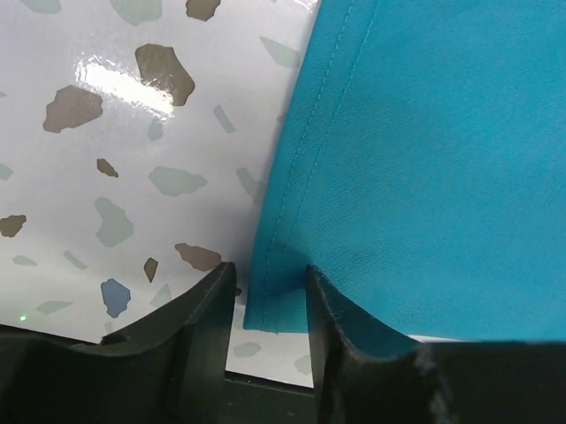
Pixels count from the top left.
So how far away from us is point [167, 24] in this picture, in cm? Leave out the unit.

10.8

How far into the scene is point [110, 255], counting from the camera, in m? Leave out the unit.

0.143

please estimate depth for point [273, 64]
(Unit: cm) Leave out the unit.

11.7

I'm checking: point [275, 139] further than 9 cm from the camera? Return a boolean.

True

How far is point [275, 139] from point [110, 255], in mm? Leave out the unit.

84

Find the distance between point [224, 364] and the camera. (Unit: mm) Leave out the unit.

121

